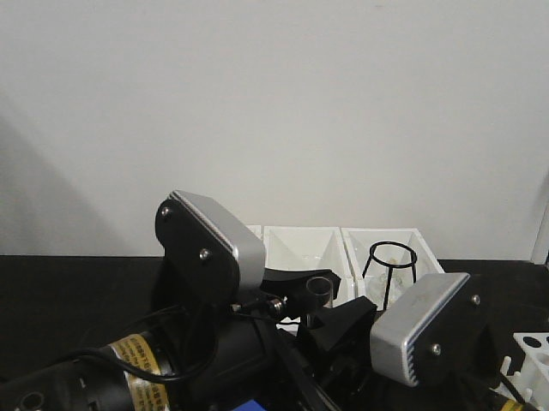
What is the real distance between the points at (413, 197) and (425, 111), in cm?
18.1
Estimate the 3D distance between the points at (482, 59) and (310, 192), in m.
0.41
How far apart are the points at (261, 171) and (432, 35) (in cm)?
41.2
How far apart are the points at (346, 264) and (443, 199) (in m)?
0.30
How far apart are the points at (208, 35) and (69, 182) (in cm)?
43.1
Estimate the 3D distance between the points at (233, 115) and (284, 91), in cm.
10.9
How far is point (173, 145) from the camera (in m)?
0.85
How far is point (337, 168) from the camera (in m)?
0.87
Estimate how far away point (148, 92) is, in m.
0.82
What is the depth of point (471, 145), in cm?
85.4
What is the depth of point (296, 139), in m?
0.85
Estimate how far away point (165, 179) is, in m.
0.89
